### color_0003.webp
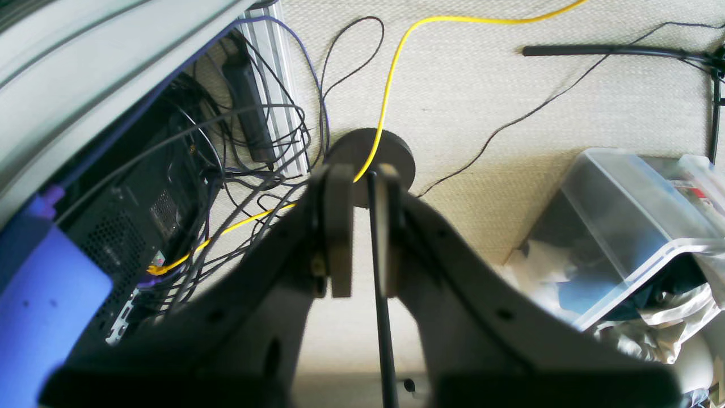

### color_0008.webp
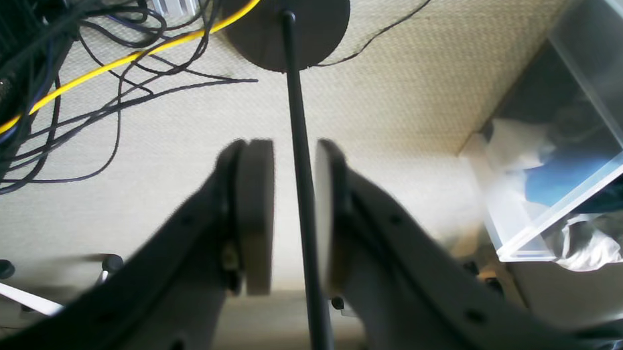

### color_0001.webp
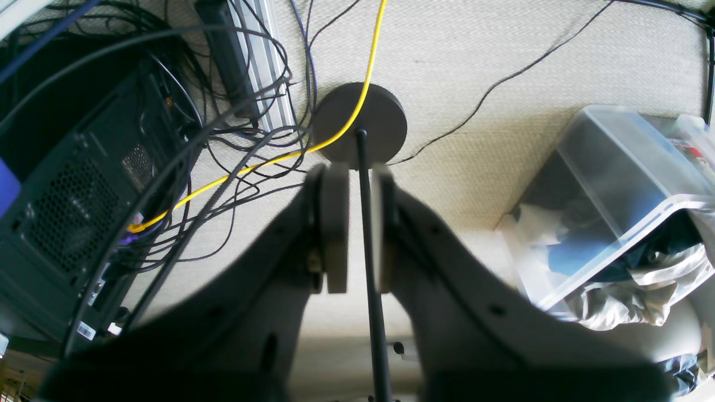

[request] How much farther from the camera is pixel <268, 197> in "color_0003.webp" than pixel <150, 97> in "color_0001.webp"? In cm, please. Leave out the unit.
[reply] 30
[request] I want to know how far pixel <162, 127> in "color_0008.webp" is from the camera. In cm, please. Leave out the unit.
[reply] 82
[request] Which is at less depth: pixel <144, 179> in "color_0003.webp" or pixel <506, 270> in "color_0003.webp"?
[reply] pixel <144, 179> in "color_0003.webp"
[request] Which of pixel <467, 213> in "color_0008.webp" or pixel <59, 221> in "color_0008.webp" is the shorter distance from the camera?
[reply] pixel <59, 221> in "color_0008.webp"
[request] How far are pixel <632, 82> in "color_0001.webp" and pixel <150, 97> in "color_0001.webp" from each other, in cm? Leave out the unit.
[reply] 95
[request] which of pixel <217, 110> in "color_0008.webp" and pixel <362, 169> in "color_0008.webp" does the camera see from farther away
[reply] pixel <362, 169> in "color_0008.webp"
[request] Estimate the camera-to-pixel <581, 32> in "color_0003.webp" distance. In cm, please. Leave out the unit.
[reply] 56
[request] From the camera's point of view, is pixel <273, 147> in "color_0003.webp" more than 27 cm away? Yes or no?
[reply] Yes.
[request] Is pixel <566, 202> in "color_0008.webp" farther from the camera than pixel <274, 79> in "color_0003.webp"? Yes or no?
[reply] Yes.
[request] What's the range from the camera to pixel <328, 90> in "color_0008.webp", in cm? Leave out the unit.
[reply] 78
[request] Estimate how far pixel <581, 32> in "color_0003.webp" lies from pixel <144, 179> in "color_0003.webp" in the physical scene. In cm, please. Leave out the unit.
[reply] 78
